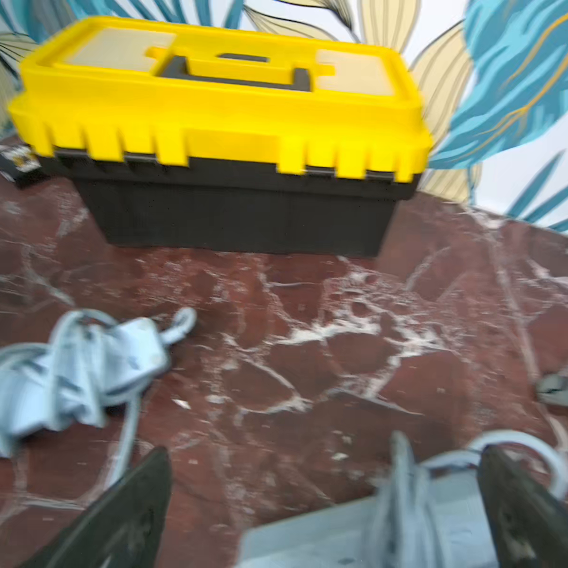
Left/right offset of the strip at pixel (x=23, y=389) with respect to the end effector? (Unit: inches)
Answer: 8.5 left
how far ahead along the gripper direction is the strip at pixel (x=23, y=389)
(Unit: inches)
Answer: 4.2
